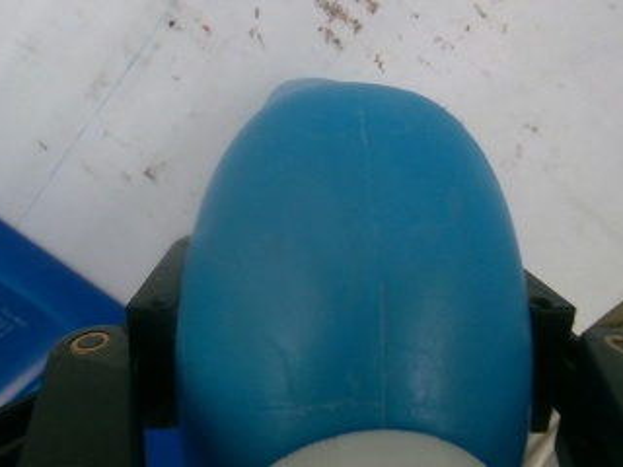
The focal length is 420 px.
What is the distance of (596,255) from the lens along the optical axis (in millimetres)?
257

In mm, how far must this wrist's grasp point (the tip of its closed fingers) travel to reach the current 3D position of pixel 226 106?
137

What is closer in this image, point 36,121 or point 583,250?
point 36,121

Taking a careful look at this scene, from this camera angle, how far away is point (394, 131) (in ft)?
0.261

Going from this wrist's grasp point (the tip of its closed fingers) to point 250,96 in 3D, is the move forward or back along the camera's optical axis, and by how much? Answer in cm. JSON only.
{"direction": "forward", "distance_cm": 10.4}

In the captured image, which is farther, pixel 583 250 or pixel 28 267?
pixel 583 250

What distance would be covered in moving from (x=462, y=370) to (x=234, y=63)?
0.633 feet

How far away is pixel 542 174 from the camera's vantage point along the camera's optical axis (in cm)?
24.0

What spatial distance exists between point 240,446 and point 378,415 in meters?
0.020

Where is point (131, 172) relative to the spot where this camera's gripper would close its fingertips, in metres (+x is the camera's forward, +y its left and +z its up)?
(0.112, 0.102, 0.041)

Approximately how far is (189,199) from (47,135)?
0.269 ft

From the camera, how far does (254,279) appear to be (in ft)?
0.220

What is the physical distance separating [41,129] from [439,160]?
0.724 ft

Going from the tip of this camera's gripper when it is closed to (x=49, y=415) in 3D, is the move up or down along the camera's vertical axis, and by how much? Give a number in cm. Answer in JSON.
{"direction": "down", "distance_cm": 1.6}

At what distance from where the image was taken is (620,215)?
25.0 centimetres

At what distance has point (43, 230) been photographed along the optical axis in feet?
0.762

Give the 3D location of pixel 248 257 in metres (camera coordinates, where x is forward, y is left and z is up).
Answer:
(0.069, 0.010, -0.004)

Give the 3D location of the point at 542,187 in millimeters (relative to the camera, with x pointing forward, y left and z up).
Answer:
(242, -128, 26)

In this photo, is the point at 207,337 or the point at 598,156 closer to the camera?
the point at 207,337

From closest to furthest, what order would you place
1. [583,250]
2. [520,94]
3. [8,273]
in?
[8,273], [520,94], [583,250]

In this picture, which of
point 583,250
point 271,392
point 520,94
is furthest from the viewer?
point 583,250

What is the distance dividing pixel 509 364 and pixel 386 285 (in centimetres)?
2.3

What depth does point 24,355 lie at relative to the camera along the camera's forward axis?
0.174 m

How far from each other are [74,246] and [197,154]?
0.298 feet

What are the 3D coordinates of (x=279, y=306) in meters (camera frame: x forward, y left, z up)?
(0.065, 0.005, -0.011)

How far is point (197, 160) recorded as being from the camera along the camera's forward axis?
8.90 inches

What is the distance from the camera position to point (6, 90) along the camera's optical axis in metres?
0.209
